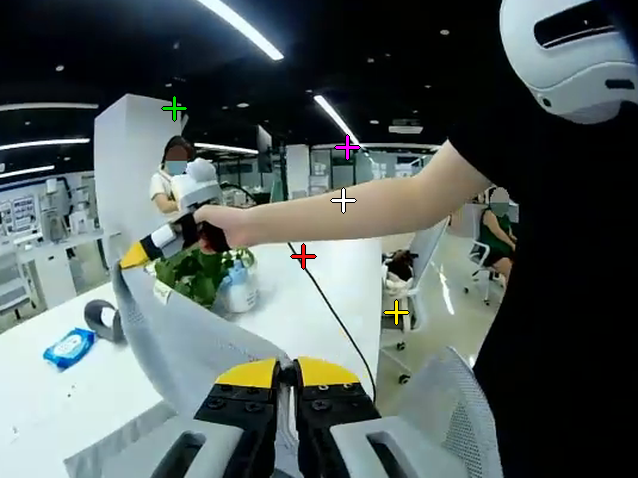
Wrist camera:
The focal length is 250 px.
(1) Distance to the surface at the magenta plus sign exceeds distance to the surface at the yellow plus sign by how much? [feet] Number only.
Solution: 14.7
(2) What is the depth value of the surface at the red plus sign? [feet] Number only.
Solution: 4.4
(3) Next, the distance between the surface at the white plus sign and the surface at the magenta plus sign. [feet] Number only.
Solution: 18.9
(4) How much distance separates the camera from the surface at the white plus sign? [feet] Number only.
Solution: 1.1
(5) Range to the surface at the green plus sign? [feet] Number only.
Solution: 10.0
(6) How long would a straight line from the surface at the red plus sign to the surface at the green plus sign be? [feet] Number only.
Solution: 11.3
